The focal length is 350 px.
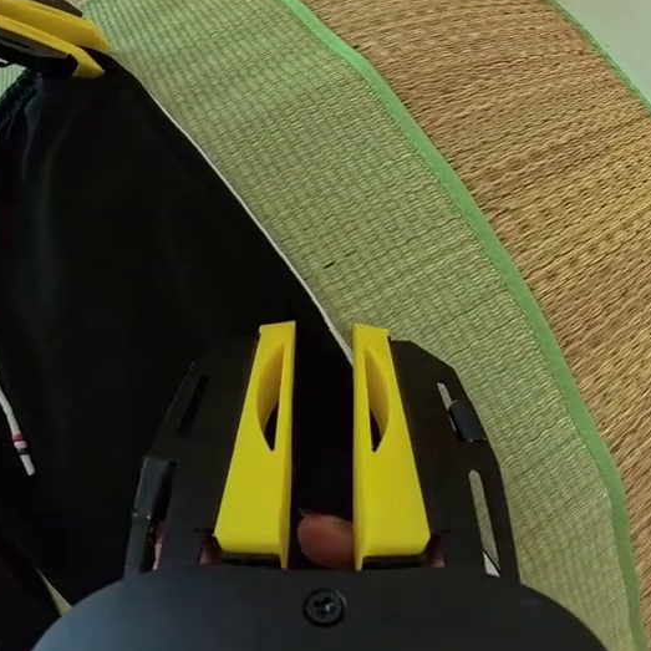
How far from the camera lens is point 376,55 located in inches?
8.67

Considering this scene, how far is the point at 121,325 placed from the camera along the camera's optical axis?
0.597 feet

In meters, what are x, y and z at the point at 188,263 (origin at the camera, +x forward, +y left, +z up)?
(0.186, 0.077, 0.035)

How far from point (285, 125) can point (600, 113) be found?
26.9 centimetres

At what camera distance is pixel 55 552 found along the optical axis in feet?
0.54

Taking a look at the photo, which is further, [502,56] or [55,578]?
[502,56]

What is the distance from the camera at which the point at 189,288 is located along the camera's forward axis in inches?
7.26

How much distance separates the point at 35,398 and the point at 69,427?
3.3 centimetres

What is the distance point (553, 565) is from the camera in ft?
0.57

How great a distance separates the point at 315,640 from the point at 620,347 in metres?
0.26

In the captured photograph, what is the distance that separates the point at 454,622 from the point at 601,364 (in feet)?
0.74

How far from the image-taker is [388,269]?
198mm

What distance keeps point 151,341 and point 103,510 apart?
0.11m

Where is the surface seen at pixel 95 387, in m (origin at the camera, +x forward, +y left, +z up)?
(0.179, 0.136, -0.036)

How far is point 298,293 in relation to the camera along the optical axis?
18.6cm

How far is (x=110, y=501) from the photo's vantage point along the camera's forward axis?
17.2 centimetres

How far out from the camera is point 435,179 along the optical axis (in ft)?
0.67

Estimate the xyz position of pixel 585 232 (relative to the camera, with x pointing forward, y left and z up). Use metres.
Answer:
(0.201, -0.182, 0.067)

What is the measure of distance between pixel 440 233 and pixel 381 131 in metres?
0.08
